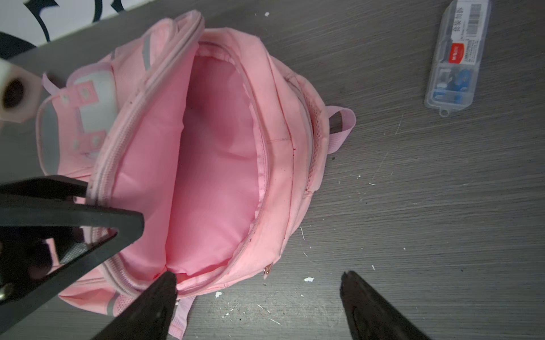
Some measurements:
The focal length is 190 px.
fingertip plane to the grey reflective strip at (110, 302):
102 mm
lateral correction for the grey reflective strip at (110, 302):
Left
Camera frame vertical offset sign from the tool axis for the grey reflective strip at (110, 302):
Down
